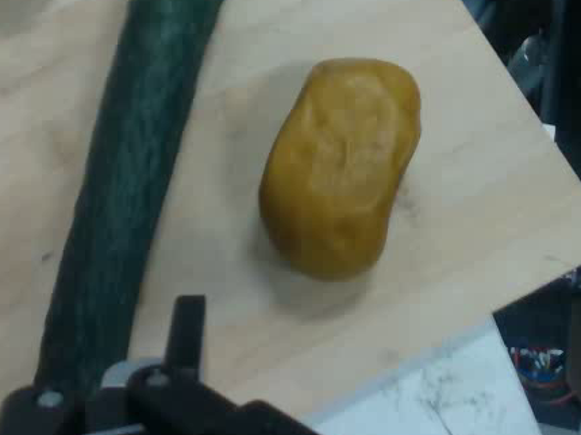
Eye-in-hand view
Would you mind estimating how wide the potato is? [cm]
5.1
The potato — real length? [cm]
9.0
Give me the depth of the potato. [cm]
31.0
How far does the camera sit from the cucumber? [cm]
32.4
